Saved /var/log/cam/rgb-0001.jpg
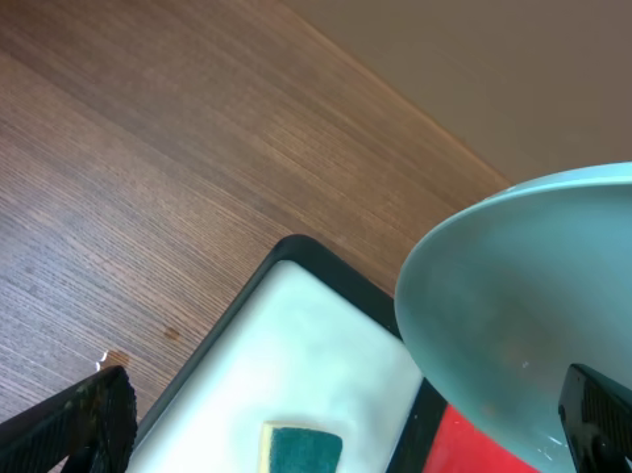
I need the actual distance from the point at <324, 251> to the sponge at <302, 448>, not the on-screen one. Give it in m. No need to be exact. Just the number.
0.17
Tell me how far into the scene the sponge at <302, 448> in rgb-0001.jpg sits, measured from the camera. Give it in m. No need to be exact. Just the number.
0.29
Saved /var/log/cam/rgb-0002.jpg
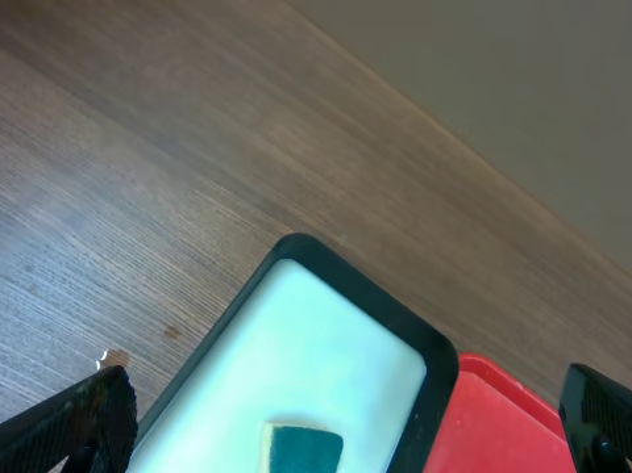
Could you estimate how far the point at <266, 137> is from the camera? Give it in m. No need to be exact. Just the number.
0.43
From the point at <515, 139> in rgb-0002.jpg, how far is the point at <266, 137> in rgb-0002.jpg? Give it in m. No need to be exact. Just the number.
0.29
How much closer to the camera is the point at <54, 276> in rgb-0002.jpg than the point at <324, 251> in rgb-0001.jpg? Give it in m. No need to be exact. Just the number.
0.08
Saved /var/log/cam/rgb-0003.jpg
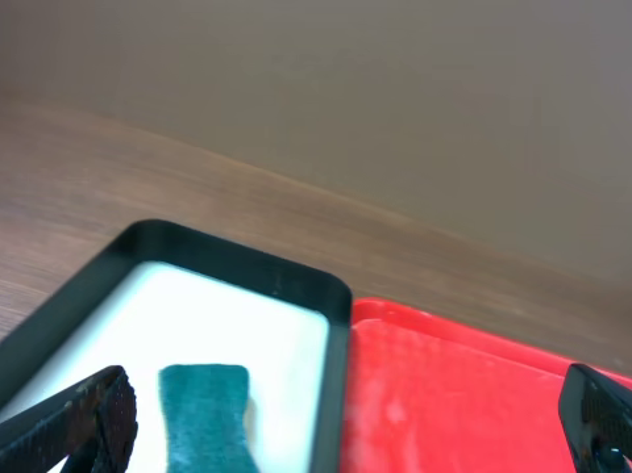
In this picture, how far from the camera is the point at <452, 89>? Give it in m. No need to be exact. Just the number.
0.54
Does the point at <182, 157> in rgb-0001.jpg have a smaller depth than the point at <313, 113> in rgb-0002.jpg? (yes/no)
yes
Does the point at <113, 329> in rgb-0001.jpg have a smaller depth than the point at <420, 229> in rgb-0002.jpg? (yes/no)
yes
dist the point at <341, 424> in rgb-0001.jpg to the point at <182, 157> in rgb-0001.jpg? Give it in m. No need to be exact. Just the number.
0.26
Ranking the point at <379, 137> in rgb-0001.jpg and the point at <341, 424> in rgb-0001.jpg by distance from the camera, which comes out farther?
point at <379, 137> in rgb-0001.jpg
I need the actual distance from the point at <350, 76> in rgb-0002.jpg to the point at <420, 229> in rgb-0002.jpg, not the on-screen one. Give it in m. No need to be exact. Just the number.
0.20
